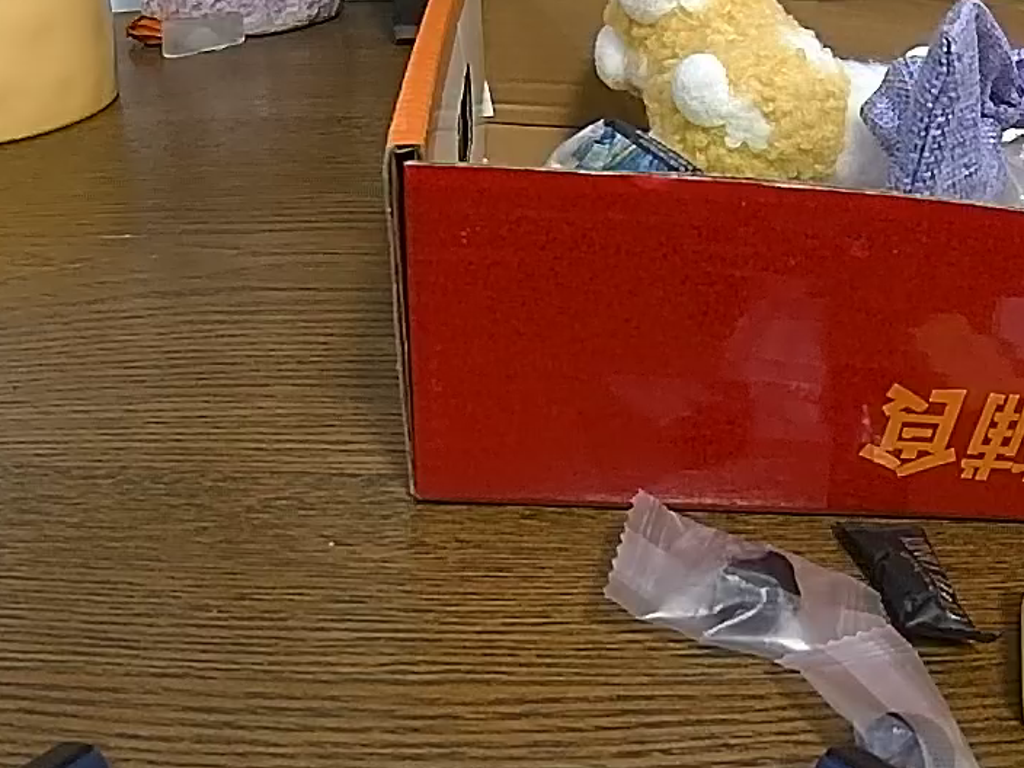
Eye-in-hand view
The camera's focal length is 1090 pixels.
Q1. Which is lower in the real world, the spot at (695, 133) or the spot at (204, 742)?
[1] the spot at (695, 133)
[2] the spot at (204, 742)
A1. [2]

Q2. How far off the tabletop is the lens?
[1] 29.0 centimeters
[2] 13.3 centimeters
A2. [2]

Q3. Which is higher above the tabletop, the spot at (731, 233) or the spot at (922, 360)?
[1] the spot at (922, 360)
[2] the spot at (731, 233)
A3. [2]

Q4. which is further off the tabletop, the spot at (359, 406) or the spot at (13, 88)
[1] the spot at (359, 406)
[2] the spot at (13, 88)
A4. [2]

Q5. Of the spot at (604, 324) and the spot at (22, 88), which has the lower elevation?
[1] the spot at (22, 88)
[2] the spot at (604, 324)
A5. [1]

